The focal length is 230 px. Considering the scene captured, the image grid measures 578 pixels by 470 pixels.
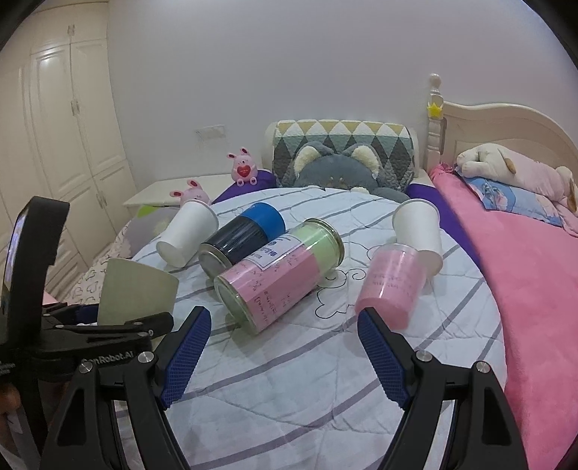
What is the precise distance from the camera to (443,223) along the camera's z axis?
0.600 metres

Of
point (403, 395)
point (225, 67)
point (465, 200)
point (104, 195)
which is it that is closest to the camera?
point (403, 395)

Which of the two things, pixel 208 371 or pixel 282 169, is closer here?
pixel 208 371

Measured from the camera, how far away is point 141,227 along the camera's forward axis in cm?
105.2

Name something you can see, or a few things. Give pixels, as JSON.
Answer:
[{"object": "pink bed", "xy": [531, 274]}]

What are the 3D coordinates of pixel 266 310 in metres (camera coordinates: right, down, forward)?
(-0.019, 0.064, 0.191)

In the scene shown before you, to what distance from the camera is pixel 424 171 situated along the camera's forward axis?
0.987 metres

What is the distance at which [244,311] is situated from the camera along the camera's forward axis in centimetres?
18.0

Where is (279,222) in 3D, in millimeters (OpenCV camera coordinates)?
(-13, -17, 307)

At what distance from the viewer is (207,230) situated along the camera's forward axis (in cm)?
32.7

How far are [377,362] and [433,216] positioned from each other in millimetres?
235

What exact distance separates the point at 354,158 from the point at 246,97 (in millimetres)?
703

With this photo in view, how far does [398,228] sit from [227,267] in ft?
0.710

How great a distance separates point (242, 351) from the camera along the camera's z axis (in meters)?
0.194

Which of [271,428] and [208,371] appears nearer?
[271,428]

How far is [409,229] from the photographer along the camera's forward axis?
25.3 cm

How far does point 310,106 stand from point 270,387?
120.1cm

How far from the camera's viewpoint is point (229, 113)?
118.3 centimetres
